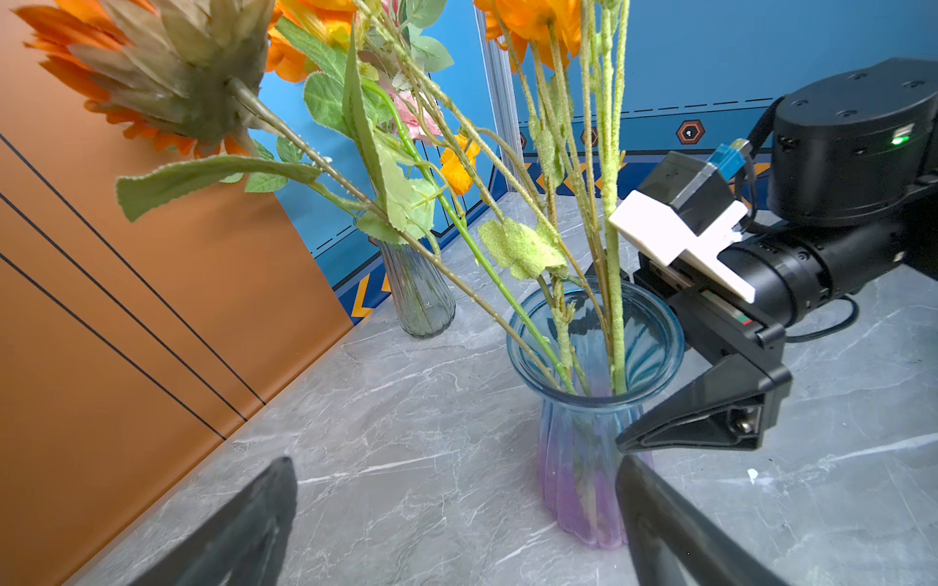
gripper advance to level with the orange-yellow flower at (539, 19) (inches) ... 7
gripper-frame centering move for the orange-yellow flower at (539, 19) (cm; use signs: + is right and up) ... 5, 13
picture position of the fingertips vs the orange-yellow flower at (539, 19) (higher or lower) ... lower
